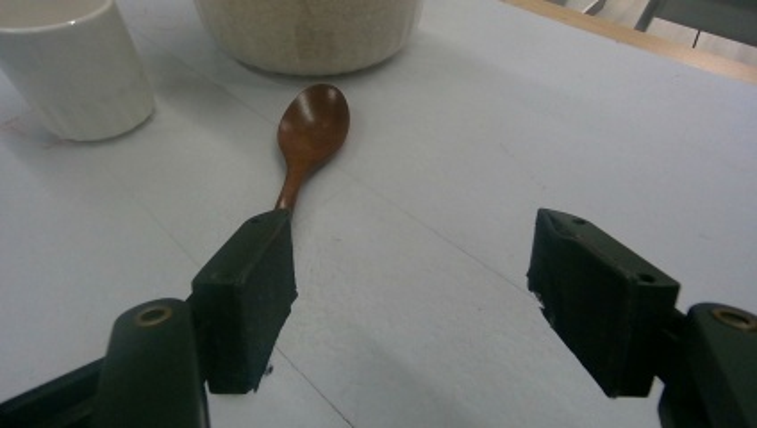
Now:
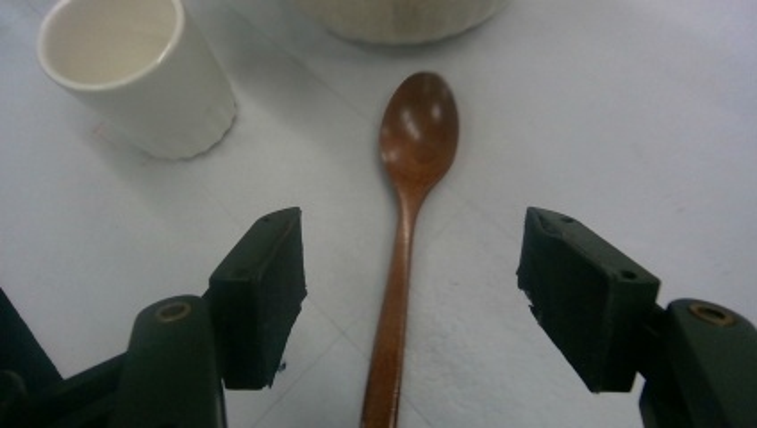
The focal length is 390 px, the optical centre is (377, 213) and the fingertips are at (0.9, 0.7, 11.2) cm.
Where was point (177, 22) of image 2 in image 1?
[102, 6]
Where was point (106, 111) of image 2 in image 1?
[12, 65]
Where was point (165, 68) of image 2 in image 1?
[78, 33]
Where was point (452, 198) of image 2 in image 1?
[342, 176]
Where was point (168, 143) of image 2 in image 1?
[75, 116]
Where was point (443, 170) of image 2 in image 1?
[333, 152]
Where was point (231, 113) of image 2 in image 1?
[147, 110]
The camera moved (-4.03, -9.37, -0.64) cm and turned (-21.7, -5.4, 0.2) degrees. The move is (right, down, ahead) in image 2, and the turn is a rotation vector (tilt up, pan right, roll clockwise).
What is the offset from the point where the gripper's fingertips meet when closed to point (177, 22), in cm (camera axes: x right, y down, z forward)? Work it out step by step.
Same point in image 1: (102, 6)
Lens distortion: small
Corrected for the turn = (102, 6) rotated by (21.7, 5.4, -0.2) degrees = (72, -215)
Disparity in y = -215 - 22 = -237 px
Pixels from centre = -215 - 213 = -428 px
Depth = (focal length × move down - pixels from centre × move ahead) / disparity = (390 × (-9.37) - (-428) × (-0.64)) / (-237) = (-3654.3 - 273.92) / (-237) = -3928.22 / (-237) = 16.6 cm
Right of the camera ≈ -8.7 cm
Down from the camera ≈ -8.2 cm
Offset = (right, down, depth) - fingertips = (-8.7, -8.2, 16.6) - (0.9, 0.7, 11.2) = (-9.6, -8.9, 5.4) cm
Between the fingers? no
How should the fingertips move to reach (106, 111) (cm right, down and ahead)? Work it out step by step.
Same point in image 1: (12, 65)
Lens distortion: small
Corrected for the turn = (12, 65) rotated by (21.7, 5.4, -0.2) degrees = (-3, -116)
Disparity in y = -116 - 111 = -227 px
Pixels from centre = -116 - 213 = -329 px
Depth = (focal length × move down - pixels from centre × move ahead) / disparity = (390 × (-9.37) - (-329) × (-0.64)) / (-227) = (-3654.3 - 210.56) / (-227) = -3864.86 / (-227) = 17.0 cm
Right of the camera ≈ -12.0 cm
Down from the camera ≈ -4.5 cm
Offset = (right, down, depth) - fingertips = (-12.0, -4.5, 17.0) - (0.9, 0.7, 11.2) = (-12.9, -5.2, 5.8) cm
Between the fingers? no
